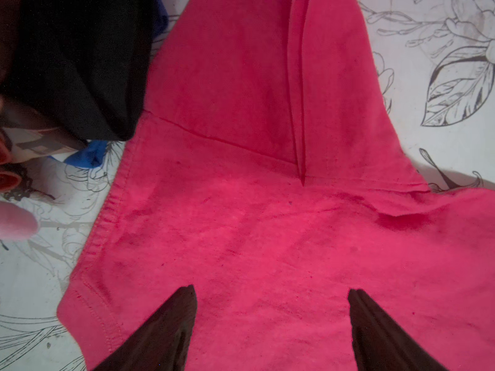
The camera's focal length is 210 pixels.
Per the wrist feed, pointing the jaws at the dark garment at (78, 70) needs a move up.
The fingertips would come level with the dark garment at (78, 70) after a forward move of 59 mm.
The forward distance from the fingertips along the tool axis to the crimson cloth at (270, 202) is 64 mm.
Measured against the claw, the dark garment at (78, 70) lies left.
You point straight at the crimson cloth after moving 2 mm to the left and 8 mm up.
